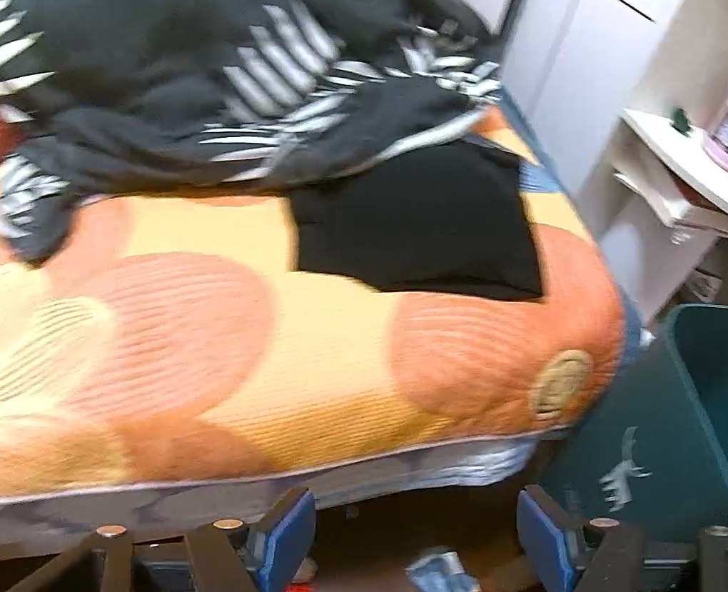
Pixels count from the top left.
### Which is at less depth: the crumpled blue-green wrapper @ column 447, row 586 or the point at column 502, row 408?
In the depth comparison of the crumpled blue-green wrapper @ column 447, row 586 and the point at column 502, row 408, the closer one is the point at column 502, row 408.

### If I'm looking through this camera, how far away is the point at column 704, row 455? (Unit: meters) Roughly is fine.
From the lens, the point at column 704, row 455 is about 0.33 m away.

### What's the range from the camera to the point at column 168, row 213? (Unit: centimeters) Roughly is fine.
The distance from the camera to the point at column 168, row 213 is 47 cm.

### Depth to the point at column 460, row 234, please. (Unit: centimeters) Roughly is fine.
The z-distance from the camera to the point at column 460, row 234 is 45 cm.

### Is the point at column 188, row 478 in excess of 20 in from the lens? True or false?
false

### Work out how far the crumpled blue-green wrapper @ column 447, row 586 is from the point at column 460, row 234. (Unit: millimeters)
The distance from the crumpled blue-green wrapper @ column 447, row 586 to the point at column 460, row 234 is 480 mm.

